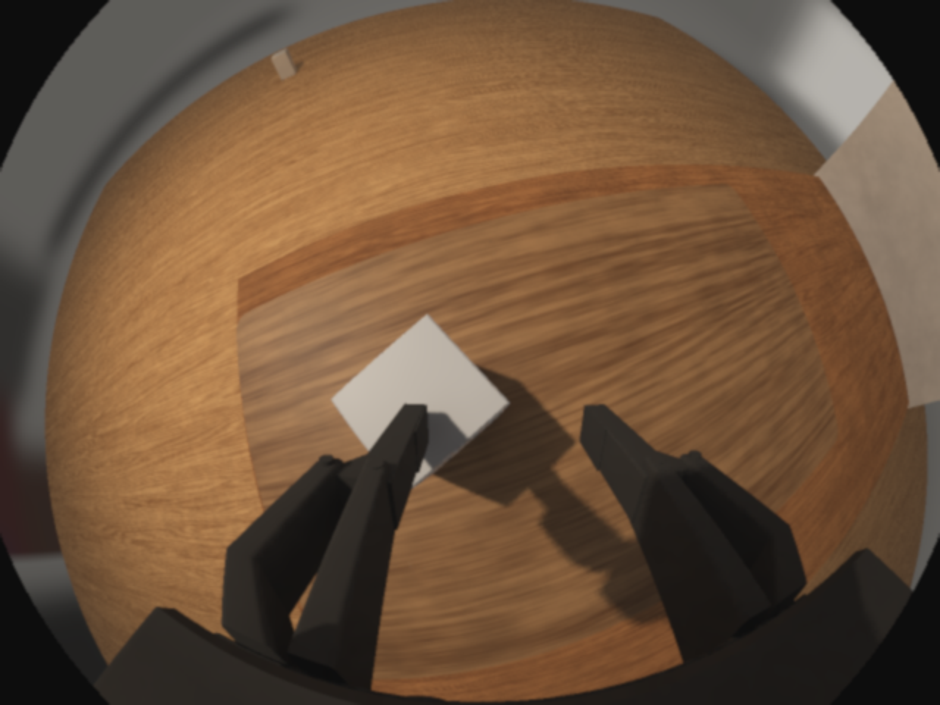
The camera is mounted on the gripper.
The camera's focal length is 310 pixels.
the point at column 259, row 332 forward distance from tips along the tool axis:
4 inches
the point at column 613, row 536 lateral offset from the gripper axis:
right: 4 inches
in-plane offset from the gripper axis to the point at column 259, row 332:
left: 8 inches / up: 1 inch
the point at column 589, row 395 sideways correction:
right: 3 inches
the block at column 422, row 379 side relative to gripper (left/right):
left
